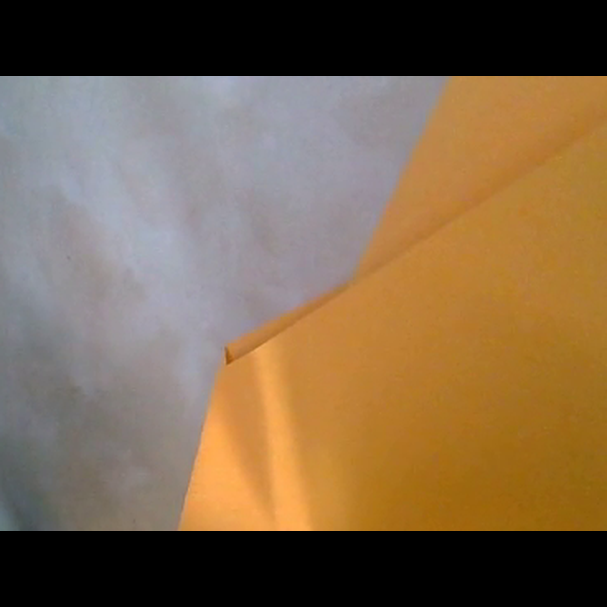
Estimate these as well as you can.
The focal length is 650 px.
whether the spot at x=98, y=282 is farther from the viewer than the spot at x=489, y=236 Yes.
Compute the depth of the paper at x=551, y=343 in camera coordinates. 6.6 centimetres.
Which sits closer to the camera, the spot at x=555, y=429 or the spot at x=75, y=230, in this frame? The spot at x=555, y=429.
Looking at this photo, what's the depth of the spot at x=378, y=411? 8.1 centimetres.
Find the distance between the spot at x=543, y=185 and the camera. 6.5 centimetres.
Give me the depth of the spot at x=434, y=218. 7.4 centimetres.
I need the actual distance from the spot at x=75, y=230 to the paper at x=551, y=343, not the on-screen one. 9.0 centimetres.
